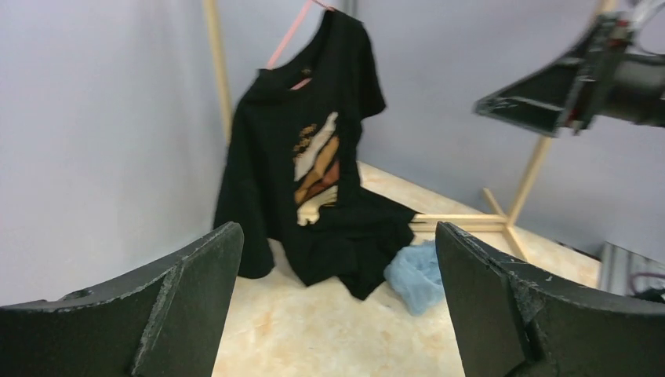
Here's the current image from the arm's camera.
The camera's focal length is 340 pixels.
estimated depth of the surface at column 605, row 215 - 29 inches
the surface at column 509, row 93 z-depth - 12 inches
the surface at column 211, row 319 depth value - 5 inches
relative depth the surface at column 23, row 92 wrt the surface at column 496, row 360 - 13 inches
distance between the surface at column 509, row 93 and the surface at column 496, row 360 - 11 inches
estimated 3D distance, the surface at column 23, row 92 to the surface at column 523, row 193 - 34 inches
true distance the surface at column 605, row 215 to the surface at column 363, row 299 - 22 inches
